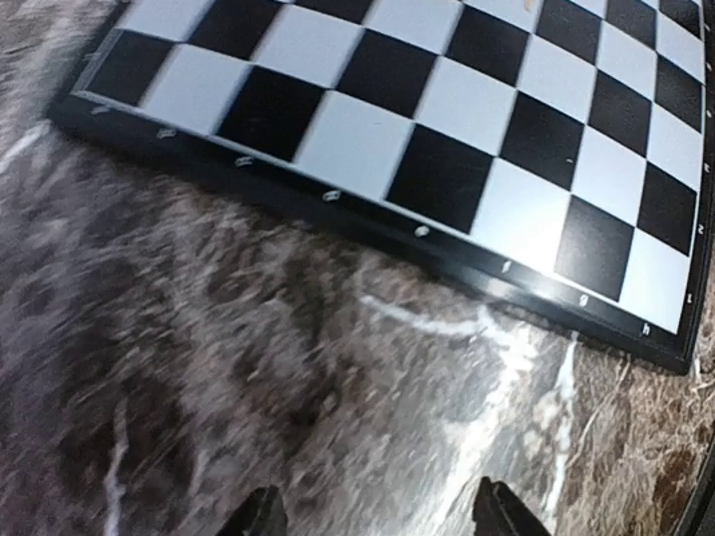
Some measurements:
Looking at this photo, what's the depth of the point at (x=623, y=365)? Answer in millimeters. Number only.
163
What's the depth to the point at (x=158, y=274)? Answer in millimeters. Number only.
157
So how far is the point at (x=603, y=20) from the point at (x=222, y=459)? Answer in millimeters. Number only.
243
